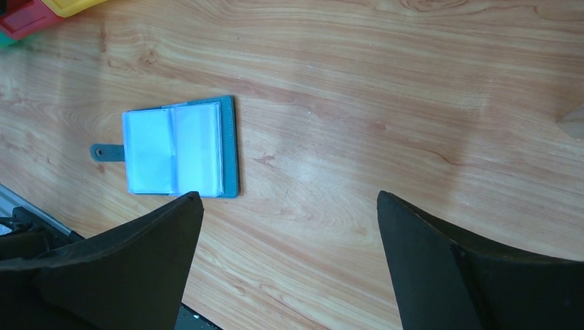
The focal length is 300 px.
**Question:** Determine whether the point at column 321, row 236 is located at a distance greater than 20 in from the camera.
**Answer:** No.

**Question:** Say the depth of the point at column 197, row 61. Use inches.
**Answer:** Approximately 12.4 in.

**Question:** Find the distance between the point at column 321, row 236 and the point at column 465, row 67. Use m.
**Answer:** It's about 0.178 m.

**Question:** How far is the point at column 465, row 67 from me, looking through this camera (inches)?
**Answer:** Roughly 8.3 in from the viewpoint.

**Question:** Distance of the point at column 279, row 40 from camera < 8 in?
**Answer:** No.

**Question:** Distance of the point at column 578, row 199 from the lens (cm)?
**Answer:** 19.0 cm.

